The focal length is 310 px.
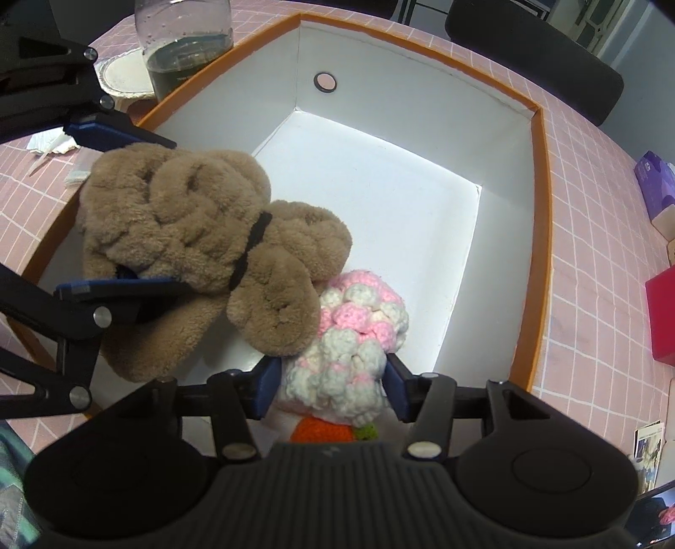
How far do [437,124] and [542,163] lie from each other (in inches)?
4.60

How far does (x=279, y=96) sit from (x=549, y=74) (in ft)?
1.954

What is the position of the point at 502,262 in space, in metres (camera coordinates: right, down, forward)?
(0.105, -0.014, 0.176)

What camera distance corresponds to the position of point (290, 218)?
144 mm

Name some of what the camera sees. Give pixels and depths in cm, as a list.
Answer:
- pink-and-white crochet toy (354, 337): 12.5 cm

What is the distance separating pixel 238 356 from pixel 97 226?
0.129m

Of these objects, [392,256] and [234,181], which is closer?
[234,181]

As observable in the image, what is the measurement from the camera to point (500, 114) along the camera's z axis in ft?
0.678

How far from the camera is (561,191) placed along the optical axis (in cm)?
31.3

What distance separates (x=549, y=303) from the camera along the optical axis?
0.820ft

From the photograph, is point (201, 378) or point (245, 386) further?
point (201, 378)

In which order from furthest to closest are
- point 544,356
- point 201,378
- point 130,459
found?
point 544,356, point 201,378, point 130,459

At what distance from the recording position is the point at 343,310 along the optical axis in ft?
0.460

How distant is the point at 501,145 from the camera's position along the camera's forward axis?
22.9cm

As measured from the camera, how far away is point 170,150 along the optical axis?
0.379ft

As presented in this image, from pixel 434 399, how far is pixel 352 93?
270mm

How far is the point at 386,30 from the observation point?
1.359 feet

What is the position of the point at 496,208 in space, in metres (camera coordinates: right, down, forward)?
(0.129, -0.060, 0.222)
